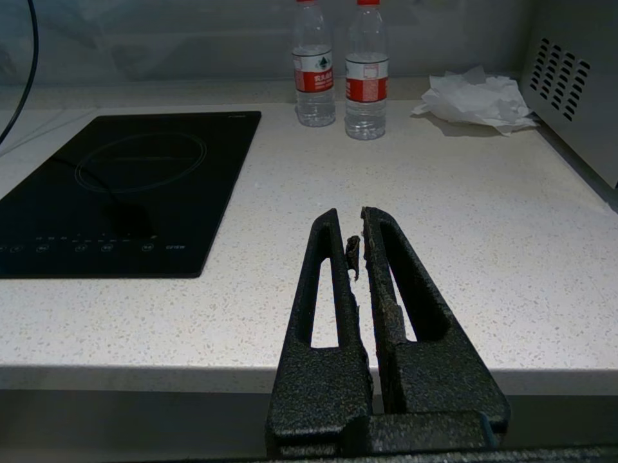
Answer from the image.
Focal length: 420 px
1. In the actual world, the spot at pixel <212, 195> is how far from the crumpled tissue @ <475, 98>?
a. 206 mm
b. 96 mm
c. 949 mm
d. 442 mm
d.
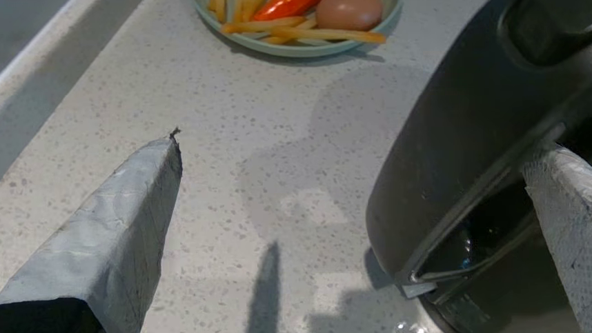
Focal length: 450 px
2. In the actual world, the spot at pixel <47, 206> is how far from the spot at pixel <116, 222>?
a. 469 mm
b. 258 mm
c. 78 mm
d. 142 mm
b.
